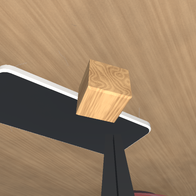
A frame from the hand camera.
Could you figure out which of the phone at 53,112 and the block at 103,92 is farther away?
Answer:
phone
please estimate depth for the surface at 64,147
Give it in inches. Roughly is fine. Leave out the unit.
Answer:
10
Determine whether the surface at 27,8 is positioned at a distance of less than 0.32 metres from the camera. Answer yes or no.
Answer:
yes
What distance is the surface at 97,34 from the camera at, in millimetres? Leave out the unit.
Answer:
142
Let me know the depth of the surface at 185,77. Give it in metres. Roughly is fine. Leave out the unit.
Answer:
0.17
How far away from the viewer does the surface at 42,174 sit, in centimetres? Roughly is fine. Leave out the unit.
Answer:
32
